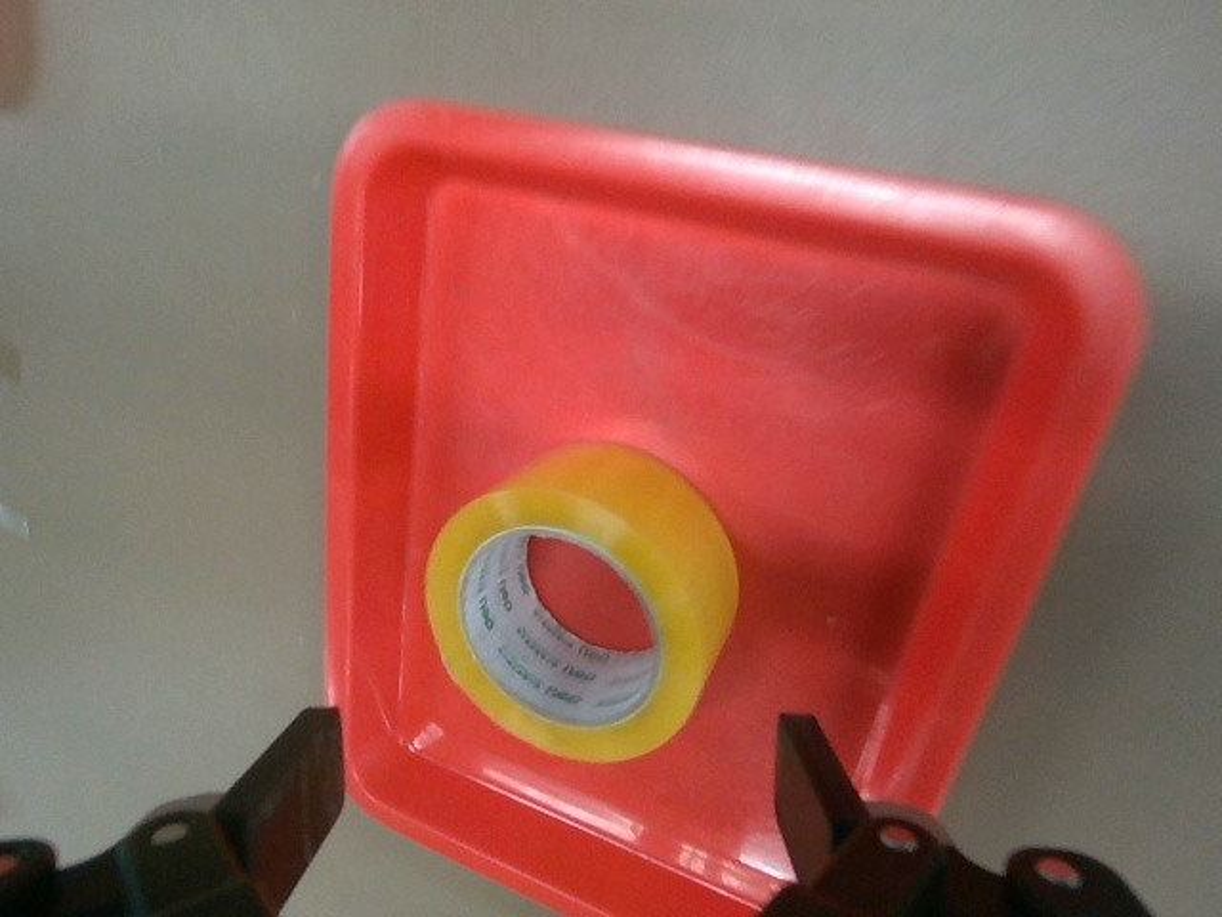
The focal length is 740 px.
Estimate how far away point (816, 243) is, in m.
0.243
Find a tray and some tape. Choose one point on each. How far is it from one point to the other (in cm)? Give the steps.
Tray: at (860, 381), depth: about 25.3 cm
Tape: at (674, 539), depth: about 25.1 cm
Difference in the image plane: about 8.4 cm
Depth difference = 25.3 - 25.1 = 0.2 cm
Straight-line distance = sqrt(difference in the image plane^2 + depth difference^2) = sqrt(8.4^2 + 0.2^2) = 8.4 cm
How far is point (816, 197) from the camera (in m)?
0.220
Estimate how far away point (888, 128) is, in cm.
22.8
